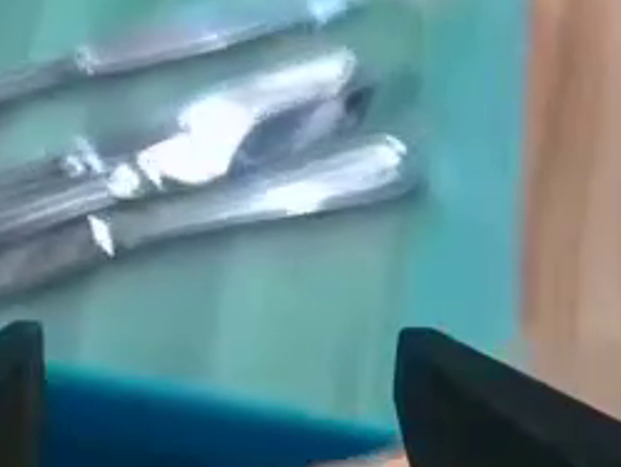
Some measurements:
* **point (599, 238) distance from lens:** 0.296 metres
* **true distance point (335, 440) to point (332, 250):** 0.090 metres
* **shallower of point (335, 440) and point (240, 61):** point (335, 440)
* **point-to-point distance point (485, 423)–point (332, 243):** 0.188 metres
